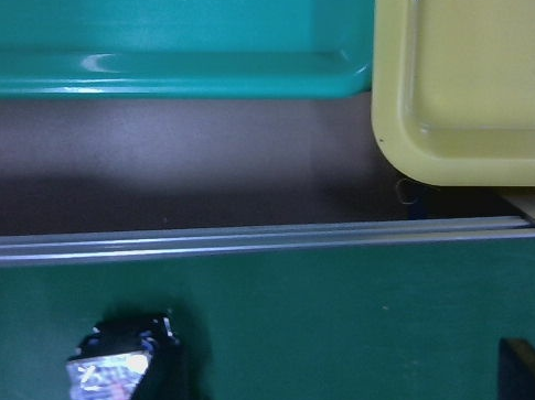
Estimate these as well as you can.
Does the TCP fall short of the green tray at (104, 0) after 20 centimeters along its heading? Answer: No.
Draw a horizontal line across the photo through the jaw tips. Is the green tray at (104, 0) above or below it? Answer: In the photo, the green tray at (104, 0) is above the jaw tips.
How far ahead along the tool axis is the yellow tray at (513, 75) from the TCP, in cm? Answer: I'd say 11.7 centimeters.
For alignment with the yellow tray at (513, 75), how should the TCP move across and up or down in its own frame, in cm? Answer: Go 9.8 centimeters right and 9.4 centimeters up.
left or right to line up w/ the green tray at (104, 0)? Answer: The answer is left.
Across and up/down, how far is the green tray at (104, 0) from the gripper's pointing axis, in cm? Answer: The gripper should go 11.0 centimeters left and 13.0 centimeters up.
